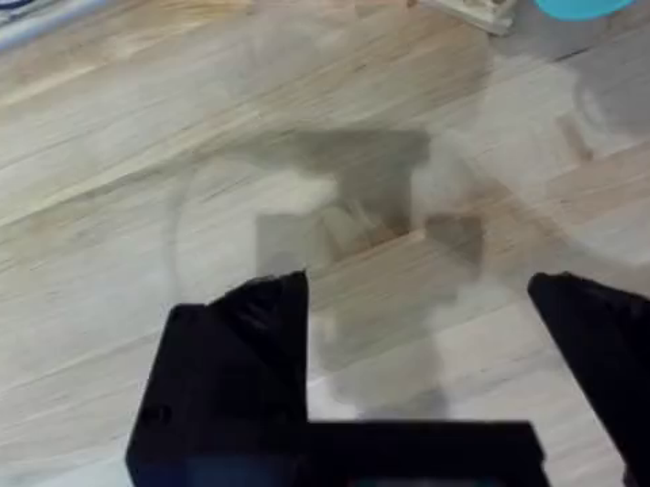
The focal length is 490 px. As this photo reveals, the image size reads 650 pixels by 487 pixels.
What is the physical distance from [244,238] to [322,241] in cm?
6.9

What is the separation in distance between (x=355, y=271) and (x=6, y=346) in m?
0.323

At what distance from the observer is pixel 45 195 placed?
424mm

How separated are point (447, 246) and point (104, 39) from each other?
34.3cm

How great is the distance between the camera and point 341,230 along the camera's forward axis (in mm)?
431

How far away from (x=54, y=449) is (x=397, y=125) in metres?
0.426

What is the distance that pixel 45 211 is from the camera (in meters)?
0.426

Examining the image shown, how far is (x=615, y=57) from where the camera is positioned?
0.422 meters

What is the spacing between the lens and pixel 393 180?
1.405 feet

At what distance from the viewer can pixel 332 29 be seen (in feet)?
1.367

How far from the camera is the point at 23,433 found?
442mm

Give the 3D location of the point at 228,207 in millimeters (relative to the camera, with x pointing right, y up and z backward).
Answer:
(-85, 31, -428)

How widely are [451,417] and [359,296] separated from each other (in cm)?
13.8

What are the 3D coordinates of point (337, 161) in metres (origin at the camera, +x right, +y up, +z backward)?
(0.011, 0.071, -0.426)

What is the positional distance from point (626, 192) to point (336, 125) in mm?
255

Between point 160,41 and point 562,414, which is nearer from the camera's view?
point 160,41

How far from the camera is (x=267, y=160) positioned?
425 mm

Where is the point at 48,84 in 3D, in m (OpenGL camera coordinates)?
(-0.238, 0.137, -0.416)

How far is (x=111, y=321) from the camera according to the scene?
17.12 inches
